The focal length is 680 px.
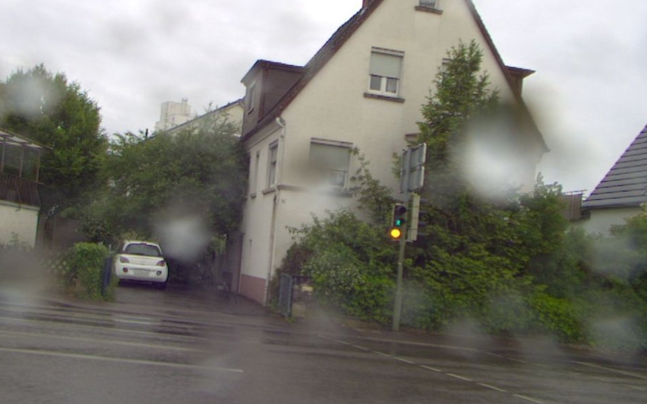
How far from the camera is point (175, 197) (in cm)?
2228

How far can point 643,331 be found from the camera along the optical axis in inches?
756

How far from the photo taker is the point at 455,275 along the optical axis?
17701mm

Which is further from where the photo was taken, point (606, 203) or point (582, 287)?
point (606, 203)

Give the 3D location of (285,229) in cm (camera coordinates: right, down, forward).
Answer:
(-111, 75, 1958)

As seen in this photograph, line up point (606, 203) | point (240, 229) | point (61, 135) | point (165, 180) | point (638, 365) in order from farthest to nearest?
point (606, 203) > point (61, 135) > point (240, 229) > point (165, 180) > point (638, 365)

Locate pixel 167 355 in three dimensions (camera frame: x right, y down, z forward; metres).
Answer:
(-2.11, 1.99, 8.95)

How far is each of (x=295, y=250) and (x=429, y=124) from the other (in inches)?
215

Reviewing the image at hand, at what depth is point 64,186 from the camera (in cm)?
2997

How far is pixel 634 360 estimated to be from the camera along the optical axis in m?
19.3

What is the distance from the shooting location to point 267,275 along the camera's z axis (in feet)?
66.0

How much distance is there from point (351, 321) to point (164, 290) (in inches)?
287

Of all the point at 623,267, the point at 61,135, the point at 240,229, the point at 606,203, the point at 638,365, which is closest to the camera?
the point at 638,365

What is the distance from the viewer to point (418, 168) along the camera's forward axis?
1689cm

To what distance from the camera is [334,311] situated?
1674 cm

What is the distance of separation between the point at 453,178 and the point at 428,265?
7.49ft

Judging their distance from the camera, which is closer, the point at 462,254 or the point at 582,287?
the point at 462,254

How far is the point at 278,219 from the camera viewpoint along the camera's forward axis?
19620mm

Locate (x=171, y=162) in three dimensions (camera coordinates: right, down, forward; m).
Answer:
(-5.24, -1.32, 23.19)

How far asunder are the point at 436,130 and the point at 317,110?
11.1 ft

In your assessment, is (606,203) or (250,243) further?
(606,203)

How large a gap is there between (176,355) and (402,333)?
9.00 metres

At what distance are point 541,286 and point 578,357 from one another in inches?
99.2
